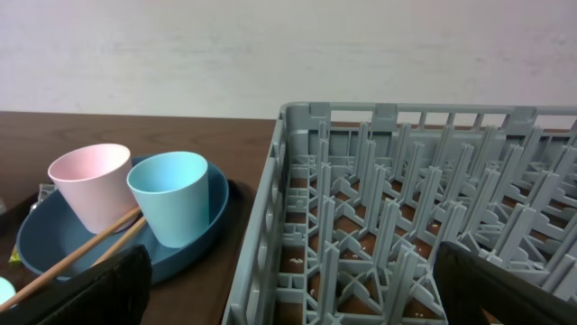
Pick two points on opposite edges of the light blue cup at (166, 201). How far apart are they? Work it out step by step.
Real size ≈ 6.7 cm
Edge pixels: (143, 214), (208, 180)
Apparent size = √((208 - 143)² + (214 - 180)²) = 73 px
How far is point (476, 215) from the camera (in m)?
0.293
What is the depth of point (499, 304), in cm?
6.5
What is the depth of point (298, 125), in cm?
33.6
